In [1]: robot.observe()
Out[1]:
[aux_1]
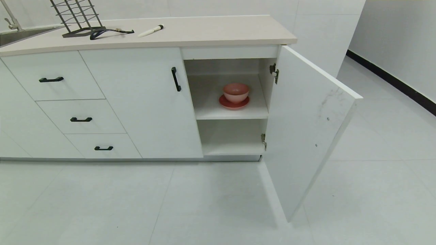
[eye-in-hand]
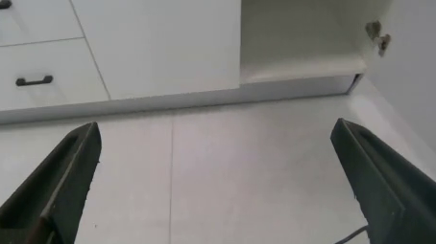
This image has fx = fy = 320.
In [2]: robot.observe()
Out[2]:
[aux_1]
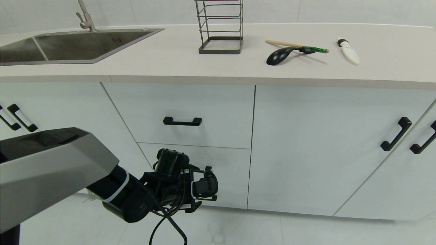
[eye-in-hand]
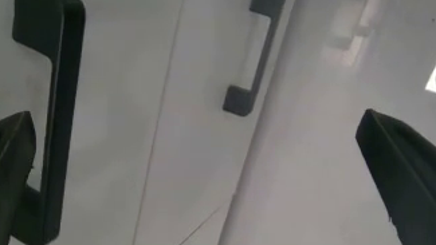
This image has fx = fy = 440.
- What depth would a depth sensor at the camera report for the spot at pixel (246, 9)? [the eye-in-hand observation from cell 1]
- 115.9 cm
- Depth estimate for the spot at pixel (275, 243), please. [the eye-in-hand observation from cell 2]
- 61.9 cm
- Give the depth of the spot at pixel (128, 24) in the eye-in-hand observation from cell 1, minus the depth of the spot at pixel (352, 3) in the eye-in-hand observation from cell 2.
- 24.0 cm
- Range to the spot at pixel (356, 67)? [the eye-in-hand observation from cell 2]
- 52.7 cm
